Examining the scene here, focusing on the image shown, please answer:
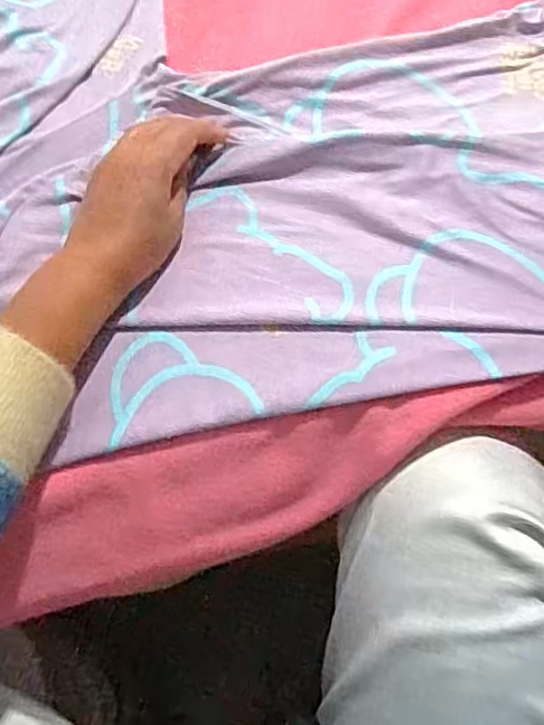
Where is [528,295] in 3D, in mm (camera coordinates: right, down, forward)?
(172, -46, 451)

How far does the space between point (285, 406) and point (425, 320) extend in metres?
0.11

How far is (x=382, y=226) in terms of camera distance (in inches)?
18.40

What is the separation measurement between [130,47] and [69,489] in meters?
0.34

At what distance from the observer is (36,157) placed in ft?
1.60

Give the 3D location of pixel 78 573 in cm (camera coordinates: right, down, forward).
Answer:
(-12.8, 13.6, 47.6)

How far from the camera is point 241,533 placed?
0.48 m

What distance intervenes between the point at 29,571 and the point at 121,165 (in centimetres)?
27.2

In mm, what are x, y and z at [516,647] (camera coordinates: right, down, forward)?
(147, 167, 437)

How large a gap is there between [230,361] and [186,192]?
129mm

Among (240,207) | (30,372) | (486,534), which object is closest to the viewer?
(30,372)

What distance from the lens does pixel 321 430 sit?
1.458ft

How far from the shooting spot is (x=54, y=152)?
0.49 metres

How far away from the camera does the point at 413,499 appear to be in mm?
446

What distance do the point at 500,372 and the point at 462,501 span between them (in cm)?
8.4

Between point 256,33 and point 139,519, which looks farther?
point 256,33

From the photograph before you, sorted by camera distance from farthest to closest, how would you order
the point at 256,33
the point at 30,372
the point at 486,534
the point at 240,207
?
the point at 256,33, the point at 240,207, the point at 486,534, the point at 30,372

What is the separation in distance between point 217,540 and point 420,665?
0.15 meters

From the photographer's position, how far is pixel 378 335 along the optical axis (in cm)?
44.2

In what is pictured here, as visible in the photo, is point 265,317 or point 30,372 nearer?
point 30,372

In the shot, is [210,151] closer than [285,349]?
No

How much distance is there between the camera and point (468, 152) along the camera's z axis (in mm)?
473

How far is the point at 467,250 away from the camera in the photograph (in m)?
0.46
